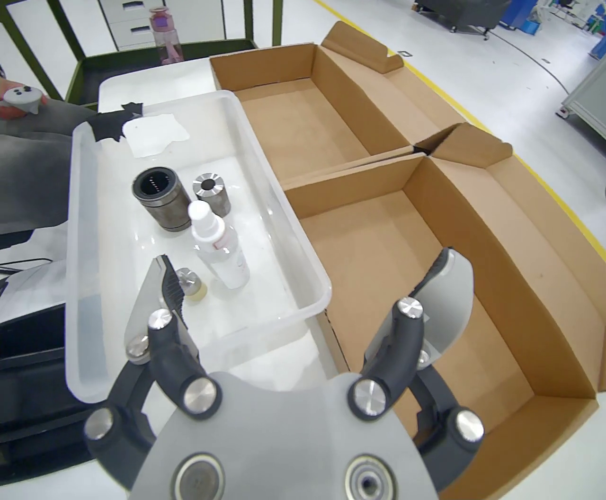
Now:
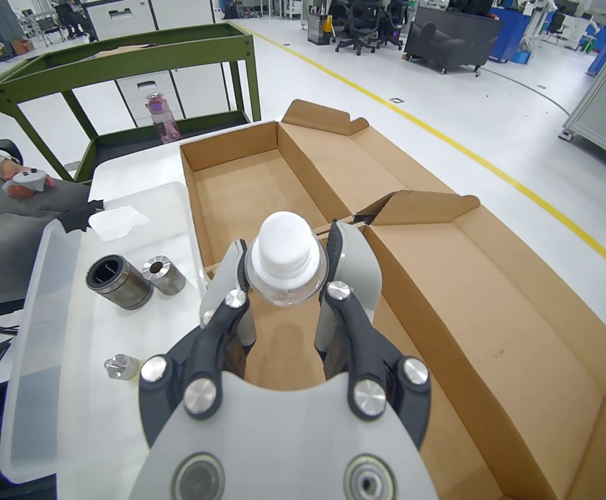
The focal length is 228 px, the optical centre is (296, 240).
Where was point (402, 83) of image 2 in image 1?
[411, 35]
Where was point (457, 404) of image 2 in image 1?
[499, 319]
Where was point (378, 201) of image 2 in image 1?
[439, 133]
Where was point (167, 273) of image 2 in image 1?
[221, 192]
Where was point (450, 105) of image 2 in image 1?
[458, 66]
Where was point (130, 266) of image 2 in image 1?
[179, 182]
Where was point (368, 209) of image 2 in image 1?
[426, 142]
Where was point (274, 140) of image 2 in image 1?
[309, 67]
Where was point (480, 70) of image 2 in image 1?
[489, 34]
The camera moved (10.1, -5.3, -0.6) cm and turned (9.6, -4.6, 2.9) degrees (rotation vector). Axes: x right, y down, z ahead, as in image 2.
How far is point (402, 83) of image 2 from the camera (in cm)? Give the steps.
Match in image 1: (411, 35)
Lens distortion: too large to triangulate
Estimated depth: about 250.8 cm
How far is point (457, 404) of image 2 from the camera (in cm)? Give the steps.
Match in image 1: (499, 319)
Lens distortion: too large to triangulate
Estimated depth: about 22.7 cm
